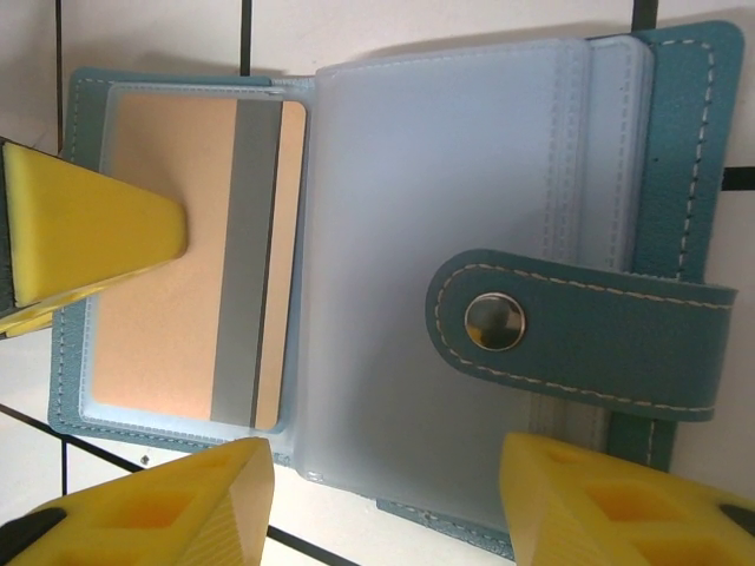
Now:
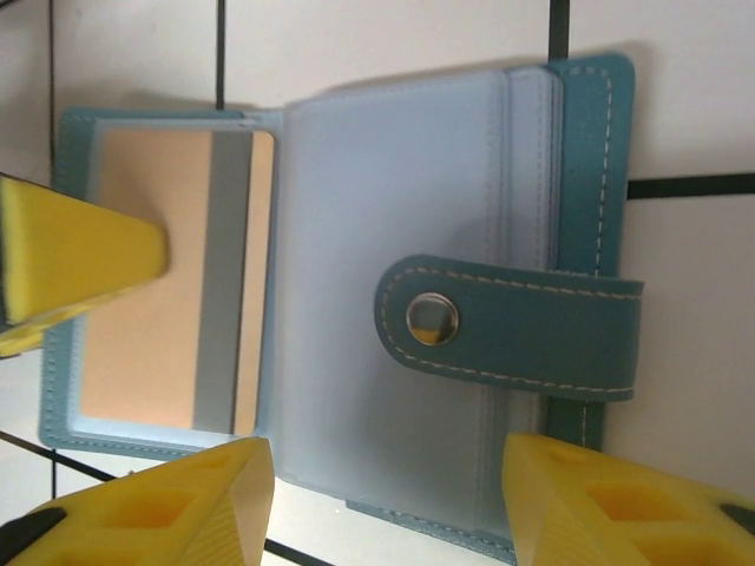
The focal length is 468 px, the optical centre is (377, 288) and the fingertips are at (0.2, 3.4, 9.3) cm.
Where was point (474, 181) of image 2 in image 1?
[543, 166]
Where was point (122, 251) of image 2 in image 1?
[138, 229]
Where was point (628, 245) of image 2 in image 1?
[715, 246]
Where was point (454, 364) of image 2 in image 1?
[516, 373]
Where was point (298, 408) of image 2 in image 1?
[328, 406]
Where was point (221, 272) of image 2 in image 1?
[244, 256]
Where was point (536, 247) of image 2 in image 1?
[611, 244]
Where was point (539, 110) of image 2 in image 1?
[626, 86]
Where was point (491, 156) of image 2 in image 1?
[564, 138]
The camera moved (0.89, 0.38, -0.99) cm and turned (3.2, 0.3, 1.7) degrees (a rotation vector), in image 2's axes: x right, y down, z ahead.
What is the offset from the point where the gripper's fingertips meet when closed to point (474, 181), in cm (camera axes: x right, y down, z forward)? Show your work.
Match in image 1: (543, 166)
Lens distortion: small
With the camera's turn undone = (543, 166) rotated by (-3.2, -0.3, -1.7) degrees = (535, 189)
Shift in x = 535 − 474 = 61 px
Pixels from centre = 535 − 377 = 158 px
Depth = (focal length × move right − pixels from centre × move ahead) / shift = (468 × 0.89 − 158 × (-0.99)) / 61 = (416.52 − (-156.42)) / 61 = 572.94 / 61 = 9.4 cm
Right of the camera = (x − centre x) × depth / focal length = (474 − 377) × 9.4 / 468 = 1.9 cm
Down from the camera = (y − centre y) × depth / focal length = (181 − 288) × 9.4 / 468 = -2.1 cm
From the fingertips = (right, down, depth) − fingertips = (1.9, -2.1, 9.4) − (0.2, 3.4, 9.3) = (1.7, -5.5, 0.1) cm
Is that point where the fingertips would close? no
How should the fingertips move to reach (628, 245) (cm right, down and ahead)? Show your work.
Match in image 1: (715, 246)
Lens distortion: small
With the camera's turn undone = (715, 246) rotated by (-3.2, -0.3, -1.7) degrees = (709, 262)
Shift in x = 709 − 628 = 81 px
Pixels from centre = 709 − 377 = 332 px
Depth = (focal length × move right − pixels from centre × move ahead) / shift = (468 × 0.89 − 332 × (-0.99)) / 81 = (416.52 − (-328.68)) / 81 = 745.2 / 81 = 9.2 cm
Right of the camera = (x − centre x) × depth / focal length = (628 − 377) × 9.2 / 468 = 4.9 cm
Down from the camera = (y − centre y) × depth / focal length = (245 − 288) × 9.2 / 468 = -0.8 cm
From the fingertips = (right, down, depth) − fingertips = (4.9, -0.8, 9.2) − (0.2, 3.4, 9.3) = (4.7, -4.2, -0.1) cm
Is that point where the fingertips would close? no
